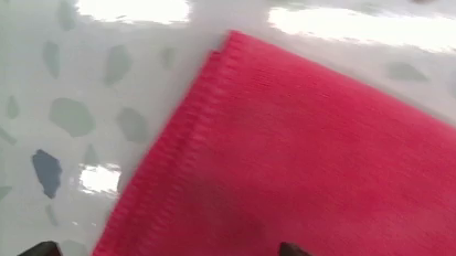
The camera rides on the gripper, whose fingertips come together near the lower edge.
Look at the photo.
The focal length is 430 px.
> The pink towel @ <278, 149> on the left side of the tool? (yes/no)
no
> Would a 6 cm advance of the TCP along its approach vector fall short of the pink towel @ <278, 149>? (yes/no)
no
